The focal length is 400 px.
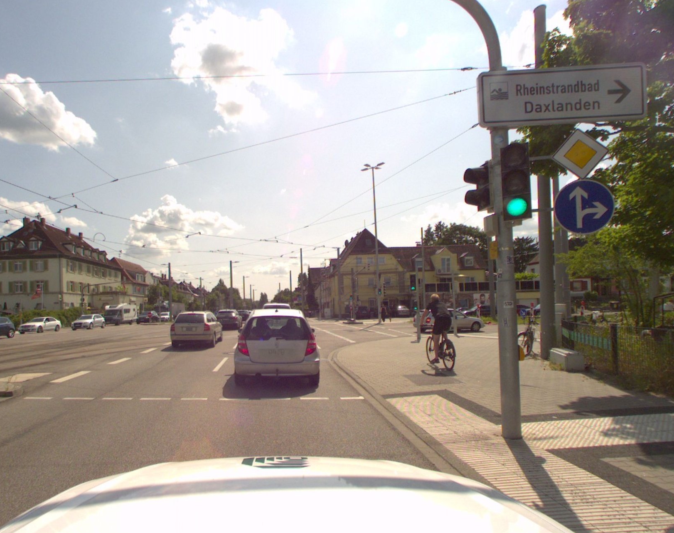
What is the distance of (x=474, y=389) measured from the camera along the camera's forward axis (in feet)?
24.2

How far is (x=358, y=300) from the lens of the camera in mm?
57597

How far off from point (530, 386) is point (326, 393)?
345cm

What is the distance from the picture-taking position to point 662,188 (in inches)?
325

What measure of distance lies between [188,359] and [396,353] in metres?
6.73

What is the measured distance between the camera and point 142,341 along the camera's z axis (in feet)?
59.2

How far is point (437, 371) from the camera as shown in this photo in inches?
375

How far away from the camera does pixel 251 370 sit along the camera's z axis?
7.31 meters

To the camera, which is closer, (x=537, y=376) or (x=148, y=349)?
(x=537, y=376)

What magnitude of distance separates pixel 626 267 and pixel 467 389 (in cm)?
836

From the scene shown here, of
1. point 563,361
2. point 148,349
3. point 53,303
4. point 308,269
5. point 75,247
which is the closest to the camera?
point 563,361

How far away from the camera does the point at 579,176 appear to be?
5.08 m

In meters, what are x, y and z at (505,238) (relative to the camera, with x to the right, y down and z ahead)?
(1.87, -0.29, 5.08)

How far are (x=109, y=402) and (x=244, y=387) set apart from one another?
2475mm

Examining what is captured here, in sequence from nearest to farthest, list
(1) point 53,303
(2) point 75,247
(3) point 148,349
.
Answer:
(3) point 148,349 → (1) point 53,303 → (2) point 75,247

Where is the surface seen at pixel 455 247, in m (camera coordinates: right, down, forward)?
(16.60, -2.35, 63.45)

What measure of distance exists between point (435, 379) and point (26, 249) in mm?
63632

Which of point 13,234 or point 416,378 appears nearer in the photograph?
point 416,378

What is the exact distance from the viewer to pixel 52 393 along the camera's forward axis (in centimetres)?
662

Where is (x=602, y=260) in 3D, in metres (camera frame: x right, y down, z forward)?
(7.93, -0.07, 14.03)

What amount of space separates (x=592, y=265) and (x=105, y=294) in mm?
65511

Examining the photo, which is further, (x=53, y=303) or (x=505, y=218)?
(x=53, y=303)

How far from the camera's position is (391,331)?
85.7ft
